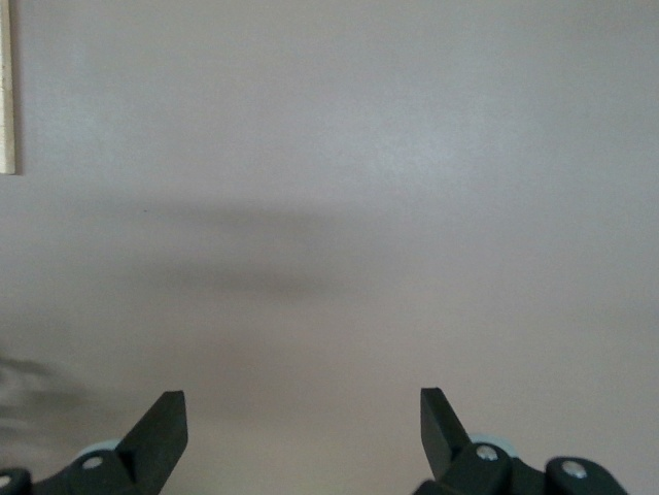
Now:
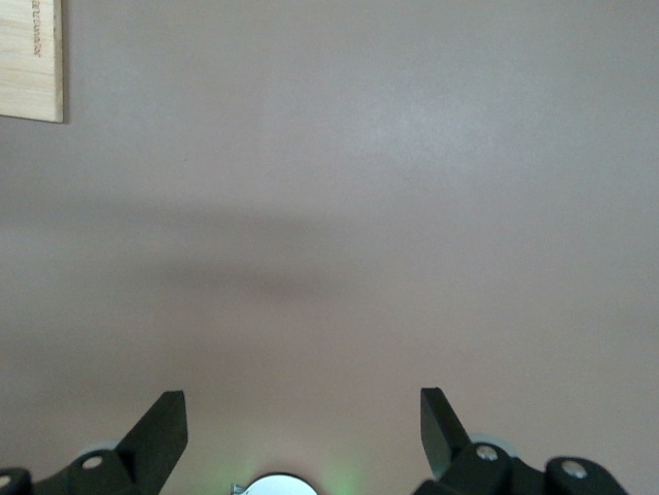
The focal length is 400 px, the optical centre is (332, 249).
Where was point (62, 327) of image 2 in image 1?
[18, 385]
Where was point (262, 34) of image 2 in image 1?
[221, 81]
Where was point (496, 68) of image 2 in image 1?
[466, 113]
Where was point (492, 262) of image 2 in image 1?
[469, 312]
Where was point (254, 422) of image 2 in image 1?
[224, 481]
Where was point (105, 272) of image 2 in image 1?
[63, 328]
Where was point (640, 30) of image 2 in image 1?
[611, 75]
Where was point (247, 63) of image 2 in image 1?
[207, 111]
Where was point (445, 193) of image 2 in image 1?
[417, 242]
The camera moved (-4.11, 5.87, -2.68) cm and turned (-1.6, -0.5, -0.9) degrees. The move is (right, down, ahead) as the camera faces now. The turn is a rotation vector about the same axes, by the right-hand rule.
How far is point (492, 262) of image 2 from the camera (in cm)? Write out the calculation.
Same point in image 1: (469, 312)
Lens distortion: small
Without the rotation = (469, 312) rotated by (1.6, 0.5, 0.9) degrees = (471, 303)
Disparity in y = 303 − 262 = 41 px
Pixels from centre = 303 − 249 = 54 px
Depth = (focal length × move down − pixels from centre × move ahead) ÷ disparity = (400 × 5.87 − 54 × (-2.68)) ÷ 41 = (2348 − (-144.72)) ÷ 41 = 2492.72 ÷ 41 = 60.8 cm
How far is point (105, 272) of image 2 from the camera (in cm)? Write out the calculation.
Same point in image 1: (63, 328)
Lens distortion: small
Without the rotation = (63, 328) rotated by (1.6, 0.5, 0.9) degrees = (68, 312)
Disparity in y = 312 − 272 = 40 px
Pixels from centre = 312 − 249 = 63 px
Depth = (focal length × move down − pixels from centre × move ahead) ÷ disparity = (400 × 5.87 − 63 × (-2.68)) ÷ 40 = (2348 − (-168.84)) ÷ 40 = 2516.84 ÷ 40 = 62.9 cm
